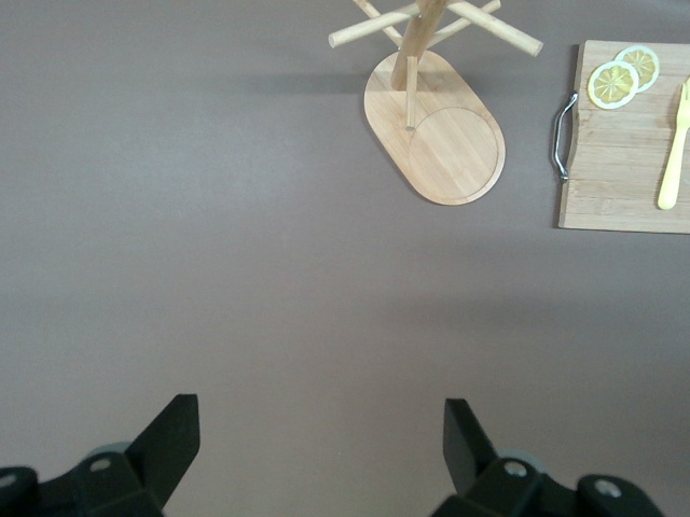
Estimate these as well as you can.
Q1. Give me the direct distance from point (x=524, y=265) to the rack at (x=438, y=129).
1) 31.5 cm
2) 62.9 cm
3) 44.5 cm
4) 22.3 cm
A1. 4

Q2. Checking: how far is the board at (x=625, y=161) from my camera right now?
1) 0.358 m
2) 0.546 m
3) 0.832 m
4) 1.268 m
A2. 2

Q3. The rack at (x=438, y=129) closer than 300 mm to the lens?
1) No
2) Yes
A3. 1

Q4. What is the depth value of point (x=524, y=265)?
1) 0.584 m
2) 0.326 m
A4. 1

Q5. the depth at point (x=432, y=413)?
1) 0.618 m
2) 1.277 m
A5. 1

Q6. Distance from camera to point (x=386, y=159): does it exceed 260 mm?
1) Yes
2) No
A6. 1

